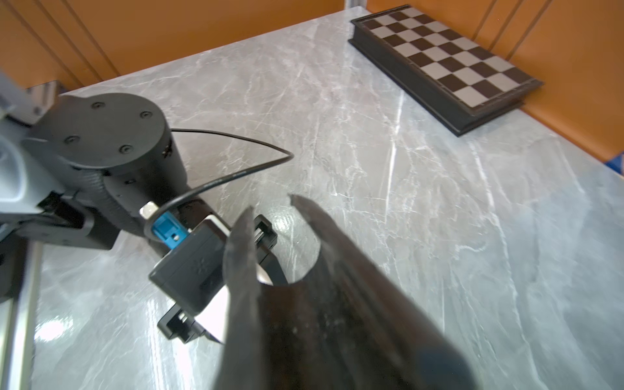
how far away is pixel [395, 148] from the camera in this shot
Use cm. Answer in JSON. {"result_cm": 33.1}
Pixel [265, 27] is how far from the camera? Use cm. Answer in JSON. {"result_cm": 54.9}
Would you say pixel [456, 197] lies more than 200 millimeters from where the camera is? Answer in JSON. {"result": true}
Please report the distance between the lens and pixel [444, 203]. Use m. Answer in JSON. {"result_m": 0.283}
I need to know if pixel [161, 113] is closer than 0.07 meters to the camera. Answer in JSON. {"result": false}
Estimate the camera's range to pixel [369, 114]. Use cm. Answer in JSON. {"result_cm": 36.8}
